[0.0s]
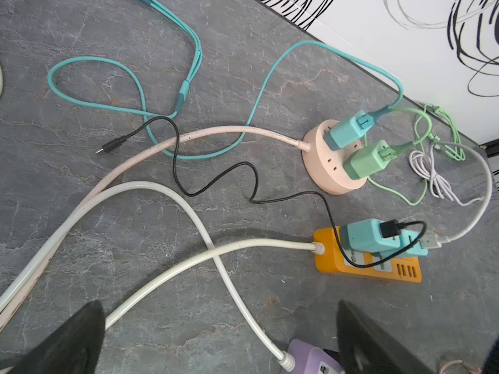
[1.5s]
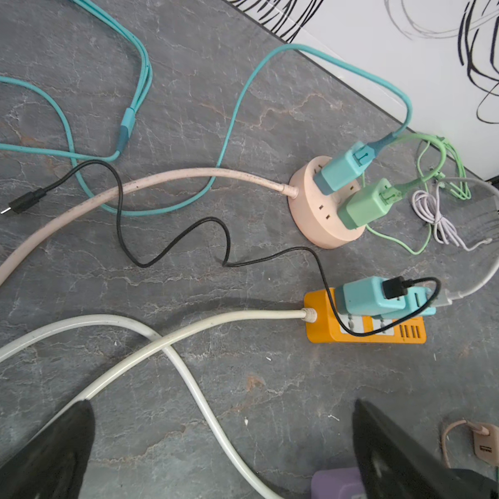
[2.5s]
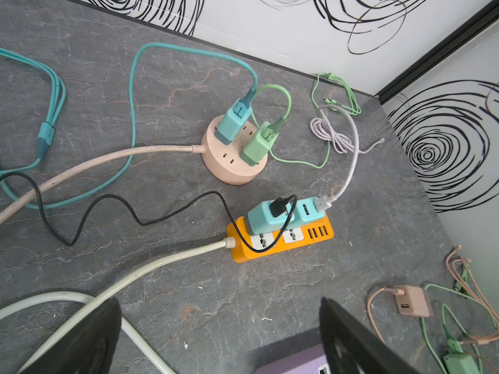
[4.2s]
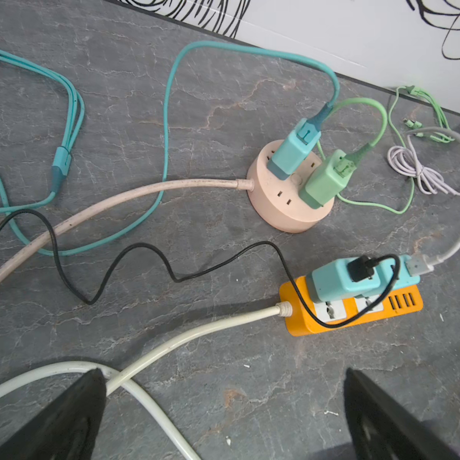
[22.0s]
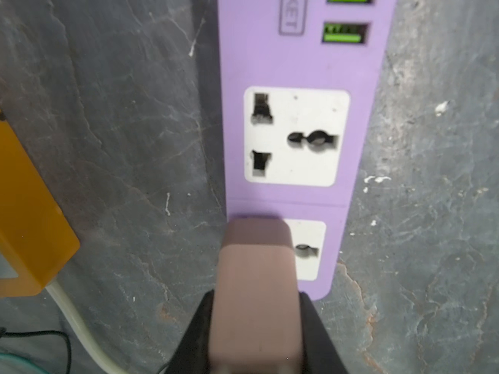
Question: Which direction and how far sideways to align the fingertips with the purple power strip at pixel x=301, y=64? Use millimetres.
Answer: 14 mm right.

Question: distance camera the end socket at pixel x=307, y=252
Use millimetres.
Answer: 112 mm.

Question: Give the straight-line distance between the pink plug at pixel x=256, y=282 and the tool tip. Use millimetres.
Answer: 23 mm.

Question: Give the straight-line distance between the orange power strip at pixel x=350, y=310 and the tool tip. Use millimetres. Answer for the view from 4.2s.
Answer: 197 mm.

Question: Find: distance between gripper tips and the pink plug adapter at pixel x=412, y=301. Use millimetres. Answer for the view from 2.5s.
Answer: 402 mm.

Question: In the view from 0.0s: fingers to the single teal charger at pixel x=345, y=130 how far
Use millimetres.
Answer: 291 mm.

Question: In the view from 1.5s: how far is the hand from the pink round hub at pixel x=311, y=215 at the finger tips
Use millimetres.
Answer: 244 mm.

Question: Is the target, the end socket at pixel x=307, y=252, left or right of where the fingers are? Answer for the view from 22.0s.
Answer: Right.

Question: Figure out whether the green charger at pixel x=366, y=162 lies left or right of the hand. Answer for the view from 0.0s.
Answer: Right.

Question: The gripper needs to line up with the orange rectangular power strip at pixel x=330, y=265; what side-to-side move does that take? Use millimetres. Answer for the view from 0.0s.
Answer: 130 mm right.

